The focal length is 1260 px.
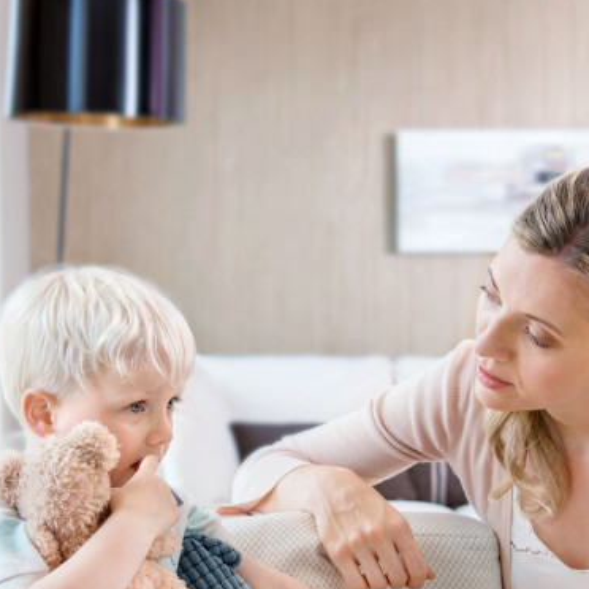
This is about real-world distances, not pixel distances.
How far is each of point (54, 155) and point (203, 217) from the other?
2.08 feet

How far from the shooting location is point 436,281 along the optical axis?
503cm

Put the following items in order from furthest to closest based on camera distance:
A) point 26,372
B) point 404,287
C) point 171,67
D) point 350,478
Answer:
point 404,287
point 171,67
point 350,478
point 26,372

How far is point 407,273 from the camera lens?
504cm

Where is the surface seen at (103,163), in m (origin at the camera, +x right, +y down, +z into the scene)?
(-0.75, -0.52, 5.12)

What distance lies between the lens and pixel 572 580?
157 cm

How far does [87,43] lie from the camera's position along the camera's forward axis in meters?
3.61

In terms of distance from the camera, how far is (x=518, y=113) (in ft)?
16.5

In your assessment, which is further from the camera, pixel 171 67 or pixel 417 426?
pixel 171 67

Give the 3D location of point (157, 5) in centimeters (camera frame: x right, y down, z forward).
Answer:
(-39, -83, 373)

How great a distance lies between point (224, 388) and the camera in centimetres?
404

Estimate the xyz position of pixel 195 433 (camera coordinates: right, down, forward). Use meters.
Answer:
(-0.27, 0.38, 3.46)

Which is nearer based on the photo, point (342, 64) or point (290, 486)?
point (290, 486)

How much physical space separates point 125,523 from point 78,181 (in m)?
3.99

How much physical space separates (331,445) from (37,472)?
614 millimetres

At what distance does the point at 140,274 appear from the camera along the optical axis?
5.02 metres

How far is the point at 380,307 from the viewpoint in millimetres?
5047

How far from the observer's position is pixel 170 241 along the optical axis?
5.09 metres

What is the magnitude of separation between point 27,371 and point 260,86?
12.5 feet

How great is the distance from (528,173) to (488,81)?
15.7 inches

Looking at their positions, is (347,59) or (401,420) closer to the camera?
(401,420)

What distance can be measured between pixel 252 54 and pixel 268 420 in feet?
5.71

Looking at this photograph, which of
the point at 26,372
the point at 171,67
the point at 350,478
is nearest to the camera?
the point at 26,372
